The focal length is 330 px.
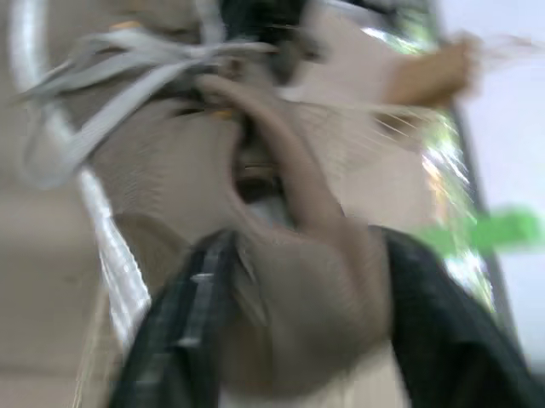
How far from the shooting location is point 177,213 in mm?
106

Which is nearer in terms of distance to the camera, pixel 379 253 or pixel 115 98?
pixel 379 253

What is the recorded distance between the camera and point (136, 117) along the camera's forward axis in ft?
0.414

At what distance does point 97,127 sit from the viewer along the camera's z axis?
0.128 m

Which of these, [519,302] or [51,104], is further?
[519,302]

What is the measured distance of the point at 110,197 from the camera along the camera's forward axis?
0.122 m

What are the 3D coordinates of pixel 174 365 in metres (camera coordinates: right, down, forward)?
(-0.018, 0.029, 0.060)

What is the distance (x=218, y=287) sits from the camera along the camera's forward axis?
7.1cm

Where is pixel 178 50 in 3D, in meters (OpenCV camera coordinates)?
(-0.038, -0.062, 0.133)

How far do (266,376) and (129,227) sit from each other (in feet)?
0.222

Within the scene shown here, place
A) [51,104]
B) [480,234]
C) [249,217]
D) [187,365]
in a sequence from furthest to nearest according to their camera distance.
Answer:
1. [480,234]
2. [51,104]
3. [249,217]
4. [187,365]

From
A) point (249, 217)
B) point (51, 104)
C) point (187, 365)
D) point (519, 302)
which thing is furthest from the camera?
point (519, 302)

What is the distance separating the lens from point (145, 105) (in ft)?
0.419

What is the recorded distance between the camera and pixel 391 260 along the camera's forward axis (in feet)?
0.247

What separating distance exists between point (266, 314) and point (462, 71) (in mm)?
525

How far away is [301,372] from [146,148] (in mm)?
89

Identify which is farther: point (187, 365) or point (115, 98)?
point (115, 98)

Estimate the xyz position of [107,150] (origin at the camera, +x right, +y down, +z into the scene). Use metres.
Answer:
(-0.064, -0.021, 0.127)

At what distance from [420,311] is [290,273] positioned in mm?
29

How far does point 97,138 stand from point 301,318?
105 millimetres

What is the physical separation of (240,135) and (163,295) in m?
0.057

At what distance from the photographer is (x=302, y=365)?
0.262 ft

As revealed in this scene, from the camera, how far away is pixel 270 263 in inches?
3.36
